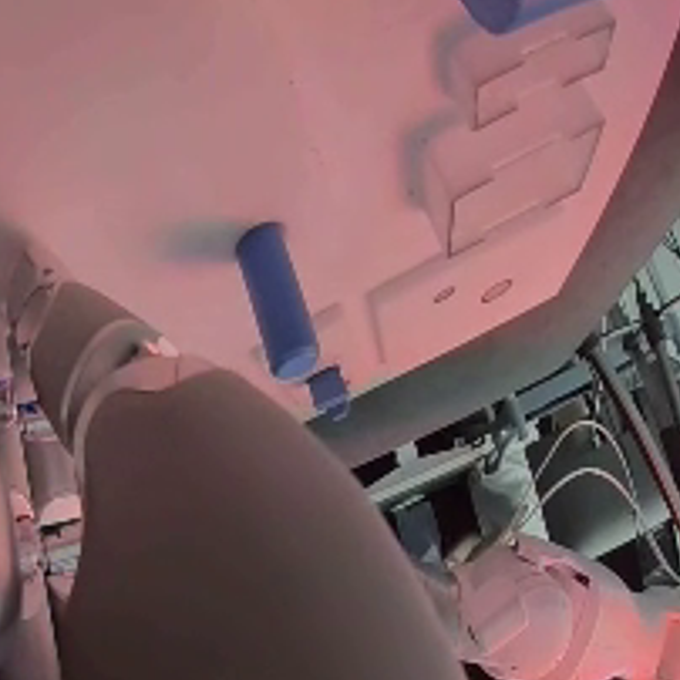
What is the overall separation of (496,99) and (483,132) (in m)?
0.012

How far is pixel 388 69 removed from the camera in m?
0.131

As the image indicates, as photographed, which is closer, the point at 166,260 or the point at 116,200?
the point at 116,200

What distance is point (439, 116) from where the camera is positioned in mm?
157

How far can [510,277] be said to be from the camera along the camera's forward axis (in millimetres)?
294

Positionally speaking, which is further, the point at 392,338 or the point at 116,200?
the point at 392,338

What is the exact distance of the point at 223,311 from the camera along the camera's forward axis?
194 millimetres

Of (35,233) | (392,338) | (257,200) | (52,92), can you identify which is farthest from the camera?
(392,338)

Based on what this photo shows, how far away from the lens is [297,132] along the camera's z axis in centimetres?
13.5

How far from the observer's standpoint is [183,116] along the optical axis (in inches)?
4.34

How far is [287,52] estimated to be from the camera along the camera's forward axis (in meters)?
0.112

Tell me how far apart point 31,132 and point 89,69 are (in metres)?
0.020

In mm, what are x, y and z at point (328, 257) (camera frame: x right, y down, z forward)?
(-4, -28, 198)

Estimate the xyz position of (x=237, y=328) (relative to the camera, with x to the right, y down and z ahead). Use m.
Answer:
(-0.048, -0.005, 0.213)

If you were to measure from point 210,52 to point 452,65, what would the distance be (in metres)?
0.077

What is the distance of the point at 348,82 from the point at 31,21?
84mm

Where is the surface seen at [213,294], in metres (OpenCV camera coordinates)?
(-0.050, -0.015, 0.181)

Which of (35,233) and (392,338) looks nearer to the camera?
(35,233)

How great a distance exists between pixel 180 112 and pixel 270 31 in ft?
0.093

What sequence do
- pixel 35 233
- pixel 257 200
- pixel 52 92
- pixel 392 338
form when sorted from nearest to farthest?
pixel 52 92, pixel 35 233, pixel 257 200, pixel 392 338

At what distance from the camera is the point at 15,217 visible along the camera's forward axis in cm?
10.1

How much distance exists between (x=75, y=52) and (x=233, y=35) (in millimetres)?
37

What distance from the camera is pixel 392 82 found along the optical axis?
136mm
